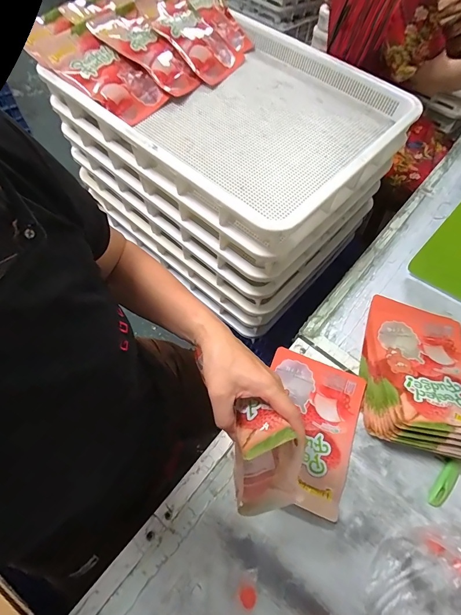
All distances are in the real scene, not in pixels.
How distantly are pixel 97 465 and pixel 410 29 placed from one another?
109.1 centimetres

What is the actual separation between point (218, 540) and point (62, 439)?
0.992ft

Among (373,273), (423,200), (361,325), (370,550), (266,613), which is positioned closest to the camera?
(266,613)

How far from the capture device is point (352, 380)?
56.0 cm

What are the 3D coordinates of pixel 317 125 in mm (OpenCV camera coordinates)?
(178, -370, 677)

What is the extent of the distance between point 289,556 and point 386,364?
0.318 m

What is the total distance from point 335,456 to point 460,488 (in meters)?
0.193

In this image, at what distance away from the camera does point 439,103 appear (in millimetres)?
1069

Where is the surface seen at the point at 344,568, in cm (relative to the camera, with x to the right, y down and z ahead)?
(14.9, 34.3, 43.6)

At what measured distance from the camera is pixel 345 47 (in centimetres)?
85.3

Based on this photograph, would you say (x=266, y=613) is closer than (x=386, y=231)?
Yes

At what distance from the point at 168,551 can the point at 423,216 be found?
0.835 meters

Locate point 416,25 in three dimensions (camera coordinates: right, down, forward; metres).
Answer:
(0.406, -0.616, 0.727)

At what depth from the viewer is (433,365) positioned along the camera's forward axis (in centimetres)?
56.1

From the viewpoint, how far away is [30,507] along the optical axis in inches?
19.07

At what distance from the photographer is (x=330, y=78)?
72.9 cm

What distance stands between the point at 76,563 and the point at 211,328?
399 millimetres

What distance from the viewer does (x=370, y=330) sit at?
0.603 m

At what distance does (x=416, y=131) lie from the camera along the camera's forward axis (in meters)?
1.015

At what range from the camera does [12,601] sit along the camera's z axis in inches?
21.65

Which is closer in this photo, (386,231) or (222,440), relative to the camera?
(222,440)

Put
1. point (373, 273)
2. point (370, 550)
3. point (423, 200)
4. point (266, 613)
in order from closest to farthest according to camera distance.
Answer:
1. point (266, 613)
2. point (370, 550)
3. point (373, 273)
4. point (423, 200)
